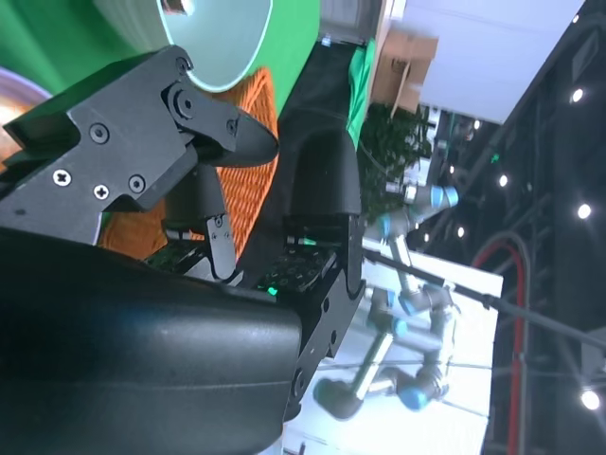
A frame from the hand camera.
**How far away does point (427, 359) sit from the point where this was shot?**
1.7 m from the camera.

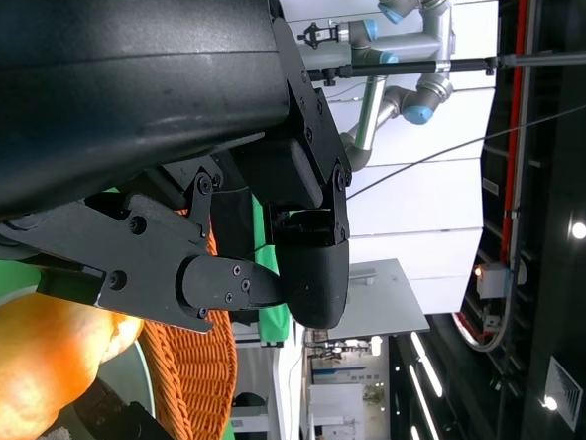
**How far away does point (550, 266) sit from the point where this was shot?**
3.9 m from the camera.

